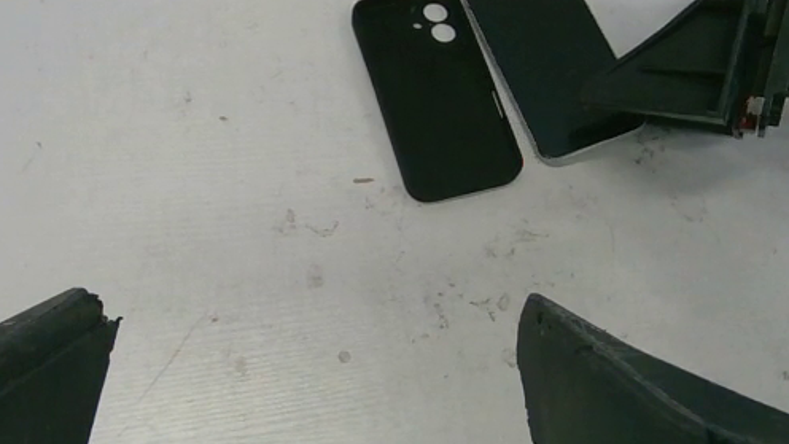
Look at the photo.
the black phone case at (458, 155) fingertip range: 303 mm
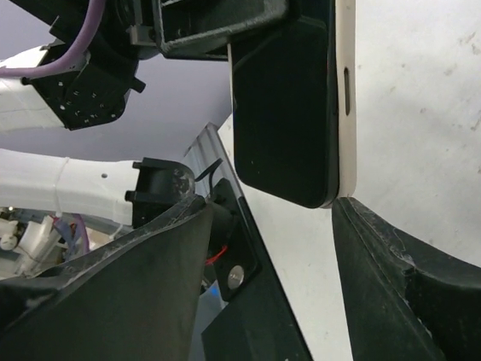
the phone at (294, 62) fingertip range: 60 mm
